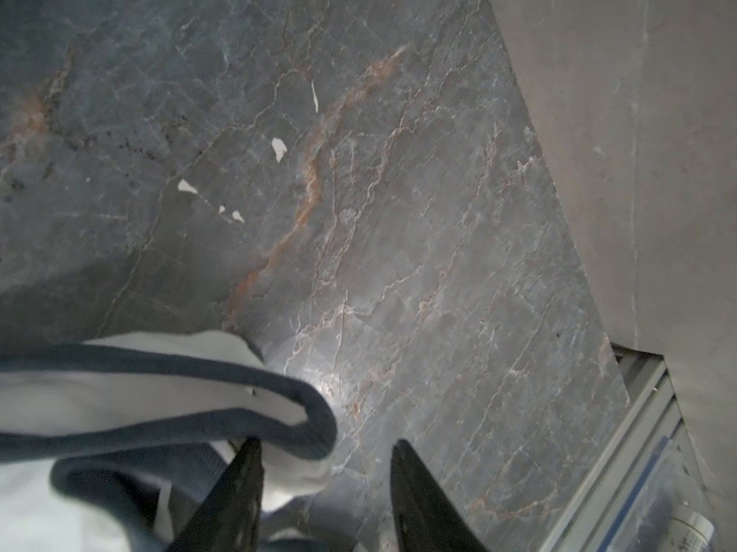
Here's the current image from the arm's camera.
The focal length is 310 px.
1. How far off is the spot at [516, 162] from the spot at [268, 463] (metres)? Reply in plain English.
Measured point to point, the spot at [268, 463] and the spot at [516, 162] are 0.235 m apart.
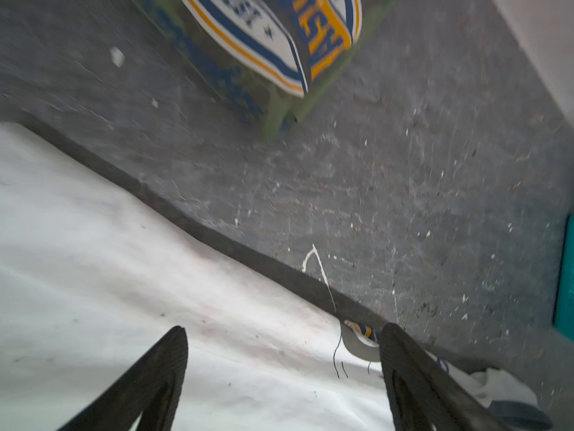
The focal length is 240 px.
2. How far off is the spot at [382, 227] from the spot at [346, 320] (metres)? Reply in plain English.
Measured point to point, the spot at [346, 320] and the spot at [382, 227] are 0.097 m apart.
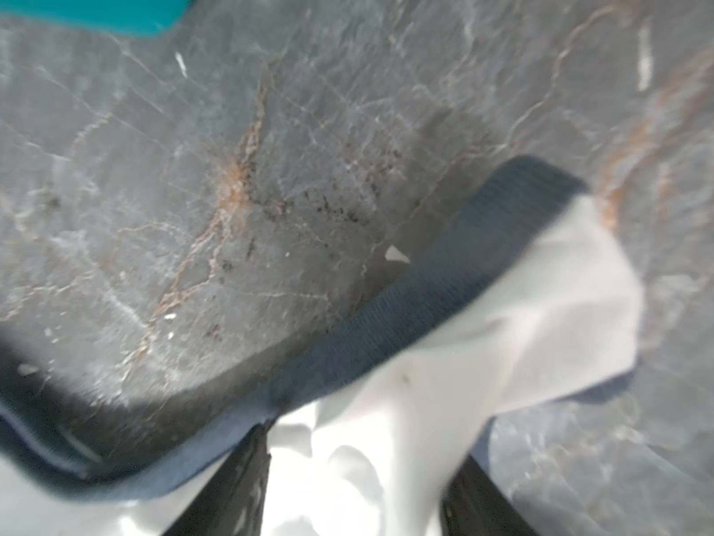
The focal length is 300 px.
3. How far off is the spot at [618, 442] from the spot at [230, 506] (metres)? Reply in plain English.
Measured point to point, the spot at [230, 506] and the spot at [618, 442] are 0.122 m apart.
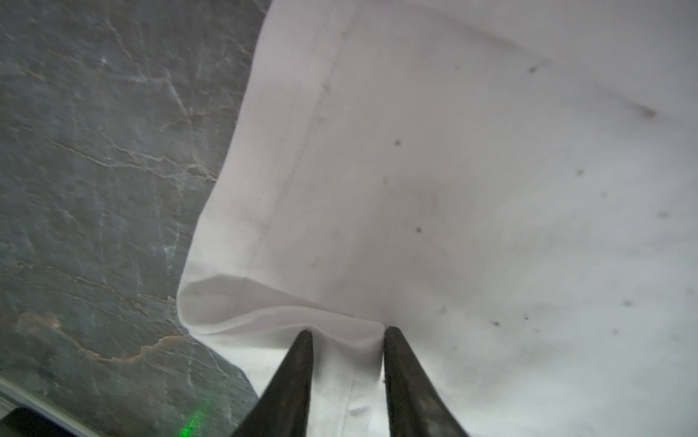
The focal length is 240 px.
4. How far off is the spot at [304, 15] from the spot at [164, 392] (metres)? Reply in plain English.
Measured point to point, the spot at [164, 392] and the spot at [304, 15] are 0.180 m apart.
